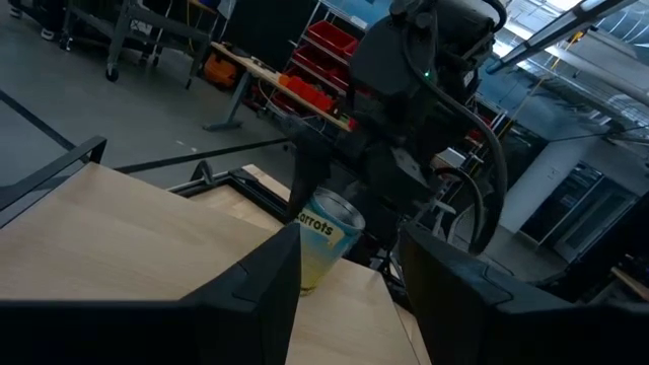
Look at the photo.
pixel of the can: (323, 241)
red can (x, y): not in this picture
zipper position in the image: can't see any zipper
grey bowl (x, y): not in view
